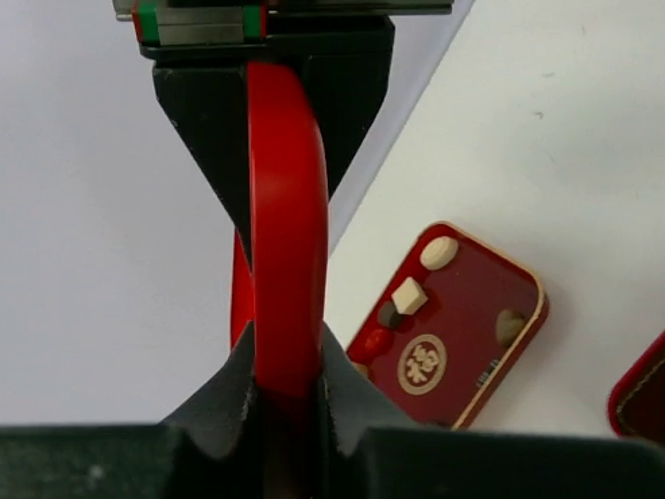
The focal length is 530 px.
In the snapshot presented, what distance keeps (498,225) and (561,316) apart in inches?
4.40

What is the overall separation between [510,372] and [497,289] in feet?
0.24

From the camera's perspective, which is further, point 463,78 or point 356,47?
point 463,78

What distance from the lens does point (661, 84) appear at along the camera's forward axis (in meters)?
0.40

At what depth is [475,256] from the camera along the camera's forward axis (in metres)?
0.47

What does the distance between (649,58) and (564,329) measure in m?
0.22

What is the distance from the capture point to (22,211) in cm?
54.2

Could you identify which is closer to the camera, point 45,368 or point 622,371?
point 622,371

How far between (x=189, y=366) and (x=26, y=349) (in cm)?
19.3

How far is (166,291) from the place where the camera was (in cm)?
63.2

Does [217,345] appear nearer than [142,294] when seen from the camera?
No

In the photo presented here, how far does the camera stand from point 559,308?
0.39 meters

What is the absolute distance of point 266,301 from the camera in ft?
0.30

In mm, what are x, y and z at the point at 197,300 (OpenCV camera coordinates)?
(-168, 63, 650)

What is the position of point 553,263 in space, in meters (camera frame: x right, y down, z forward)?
(0.167, 0.011, 0.410)

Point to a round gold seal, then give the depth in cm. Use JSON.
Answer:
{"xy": [420, 366], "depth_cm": 47.1}

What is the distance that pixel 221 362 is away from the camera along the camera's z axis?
0.69 meters

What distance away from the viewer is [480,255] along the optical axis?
18.44 inches
